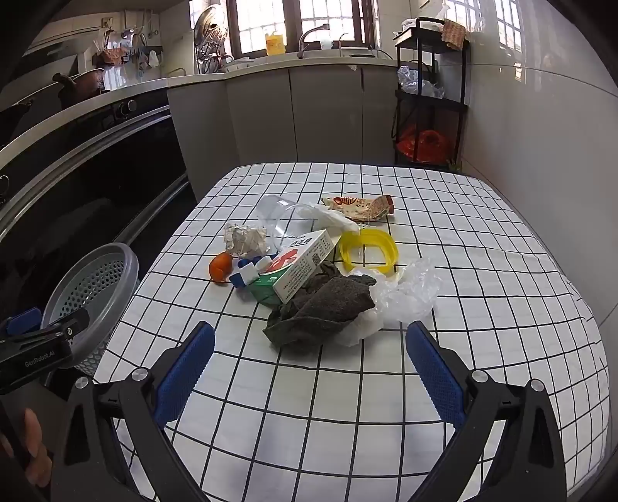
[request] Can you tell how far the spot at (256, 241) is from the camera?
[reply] 284 millimeters
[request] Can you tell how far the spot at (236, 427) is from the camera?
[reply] 162 millimeters
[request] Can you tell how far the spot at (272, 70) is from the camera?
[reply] 893 millimeters
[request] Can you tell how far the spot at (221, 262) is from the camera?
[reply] 291 millimeters
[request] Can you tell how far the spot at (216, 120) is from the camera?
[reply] 964 millimeters
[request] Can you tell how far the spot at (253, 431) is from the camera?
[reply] 160 millimeters
